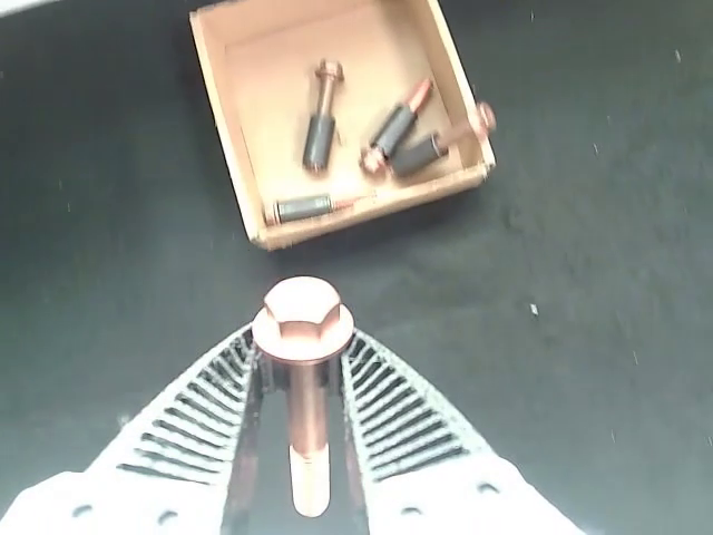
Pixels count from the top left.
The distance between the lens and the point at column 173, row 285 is 34.1 cm.
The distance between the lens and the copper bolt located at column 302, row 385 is 11.4 cm.
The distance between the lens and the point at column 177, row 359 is 33.1 cm.
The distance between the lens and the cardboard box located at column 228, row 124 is 33.6 cm.
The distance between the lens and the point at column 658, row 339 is 31.9 cm.
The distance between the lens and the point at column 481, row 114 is 31.8 cm.
